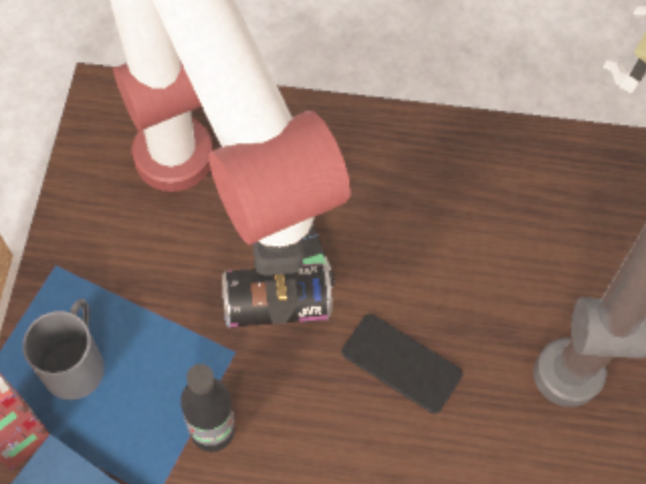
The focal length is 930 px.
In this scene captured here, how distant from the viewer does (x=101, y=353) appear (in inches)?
49.26

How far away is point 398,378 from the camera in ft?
4.104

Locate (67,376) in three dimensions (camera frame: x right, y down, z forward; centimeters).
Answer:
(-32.0, 16.8, 113.6)

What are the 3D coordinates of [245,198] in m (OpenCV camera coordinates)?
(-0.066, -0.037, 0.788)

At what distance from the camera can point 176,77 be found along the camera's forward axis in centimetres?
118.9

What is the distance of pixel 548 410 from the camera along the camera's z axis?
4.105 feet

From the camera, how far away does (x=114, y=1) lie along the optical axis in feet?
3.531

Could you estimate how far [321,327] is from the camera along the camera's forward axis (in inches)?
50.61

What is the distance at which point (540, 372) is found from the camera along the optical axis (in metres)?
1.241

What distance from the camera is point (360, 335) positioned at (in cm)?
127.5

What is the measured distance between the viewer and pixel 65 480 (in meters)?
1.142
